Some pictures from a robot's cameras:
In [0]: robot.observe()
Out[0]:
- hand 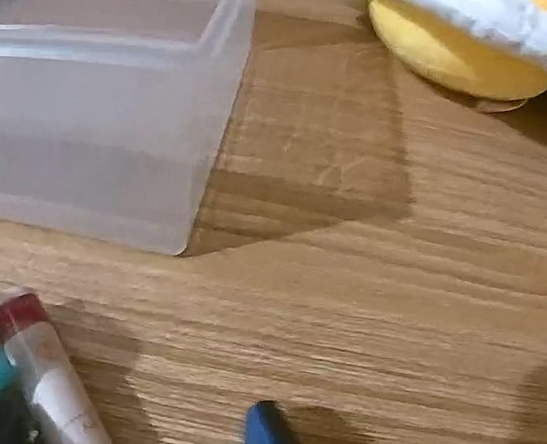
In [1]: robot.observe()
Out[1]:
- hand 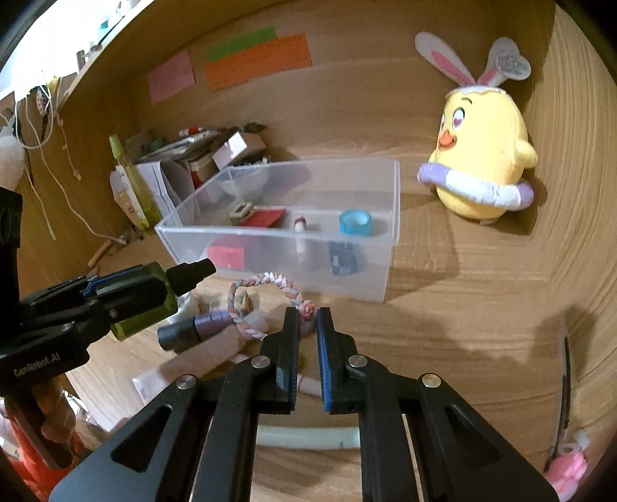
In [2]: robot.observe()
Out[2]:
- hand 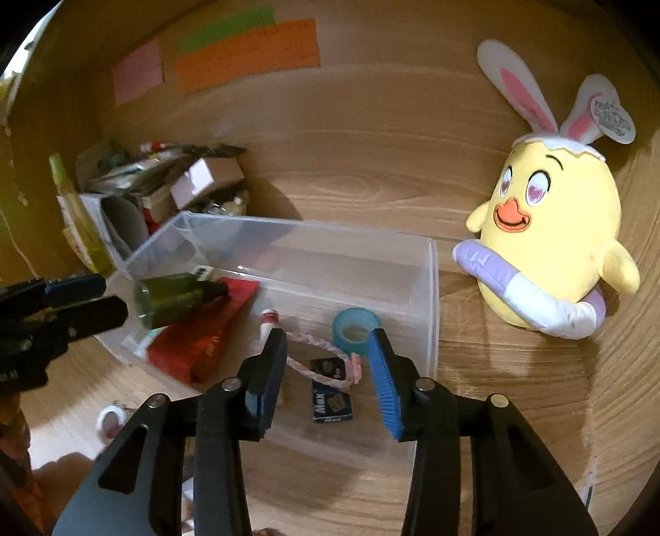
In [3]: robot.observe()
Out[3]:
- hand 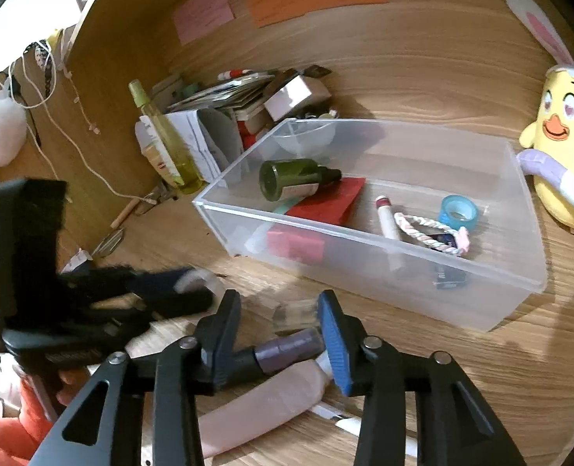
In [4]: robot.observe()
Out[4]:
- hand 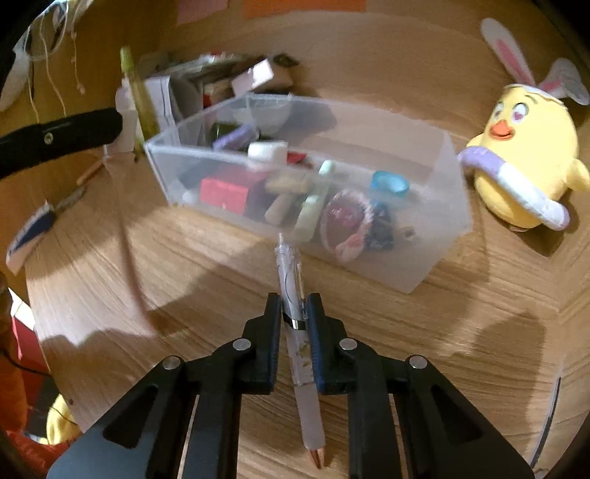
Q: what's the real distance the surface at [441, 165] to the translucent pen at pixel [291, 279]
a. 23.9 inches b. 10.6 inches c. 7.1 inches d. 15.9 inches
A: c
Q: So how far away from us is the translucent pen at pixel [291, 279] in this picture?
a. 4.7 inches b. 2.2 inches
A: a
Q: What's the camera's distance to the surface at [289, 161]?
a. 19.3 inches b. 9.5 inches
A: b
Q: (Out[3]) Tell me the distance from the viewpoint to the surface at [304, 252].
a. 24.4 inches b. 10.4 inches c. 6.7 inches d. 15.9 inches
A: c
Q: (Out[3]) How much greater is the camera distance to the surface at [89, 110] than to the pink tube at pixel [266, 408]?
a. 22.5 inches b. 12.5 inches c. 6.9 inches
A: c
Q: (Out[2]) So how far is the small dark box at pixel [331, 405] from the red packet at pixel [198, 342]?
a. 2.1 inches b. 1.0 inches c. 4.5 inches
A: c
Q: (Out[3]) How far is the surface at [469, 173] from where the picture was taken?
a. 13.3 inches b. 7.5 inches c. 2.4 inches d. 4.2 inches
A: b
